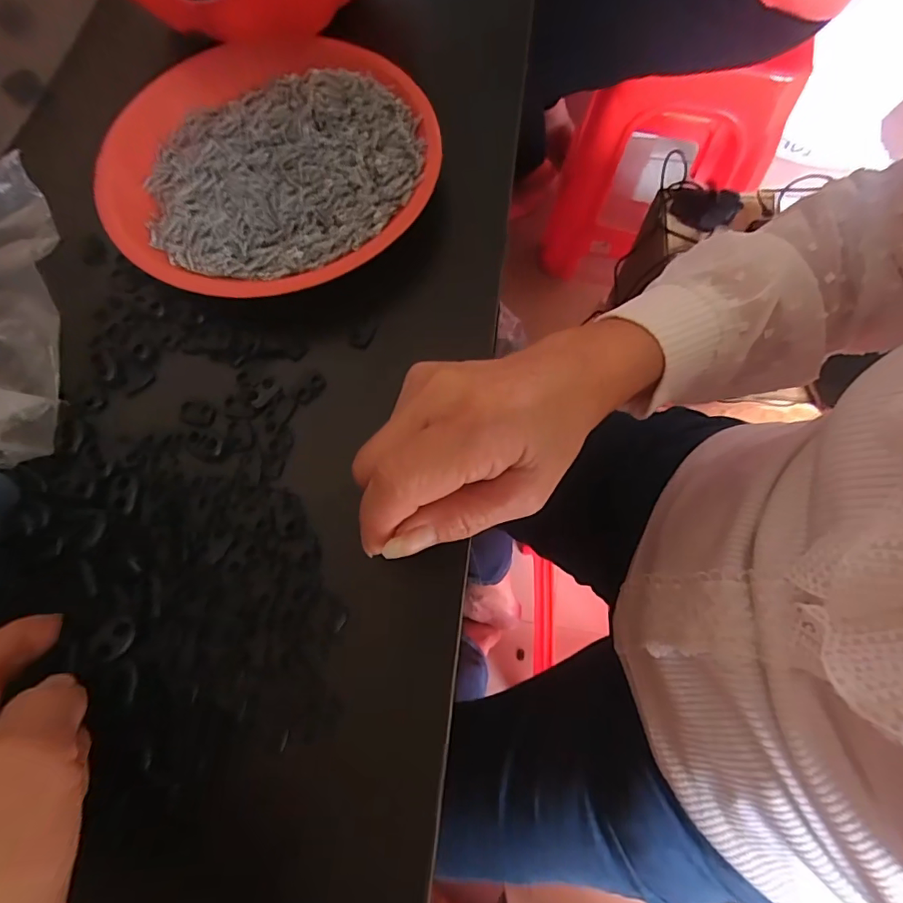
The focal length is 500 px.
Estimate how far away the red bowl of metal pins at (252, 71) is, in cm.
29.8
